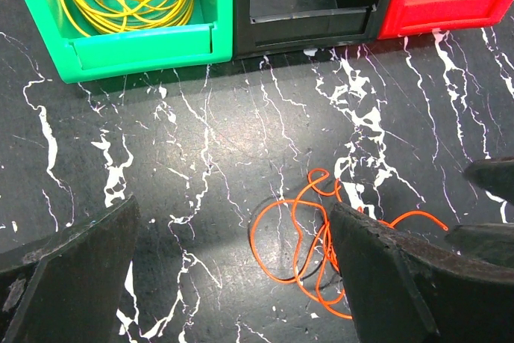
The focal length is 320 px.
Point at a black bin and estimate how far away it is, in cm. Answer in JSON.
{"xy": [292, 17], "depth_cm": 23.1}
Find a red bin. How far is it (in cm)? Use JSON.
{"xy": [428, 7], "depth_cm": 25.0}
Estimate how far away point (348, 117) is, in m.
0.282
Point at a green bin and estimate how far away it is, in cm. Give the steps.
Location: (101, 55)
Edge pixels: (40, 33), (233, 33)
Span in the image = 233 - 40 = 193 px
True span ≈ 12.1 cm
Distance from the camera = focal length · true span / span in the image = 320 · 12.1 / 193 = 20.1 cm
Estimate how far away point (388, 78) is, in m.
0.291
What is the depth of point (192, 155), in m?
0.257
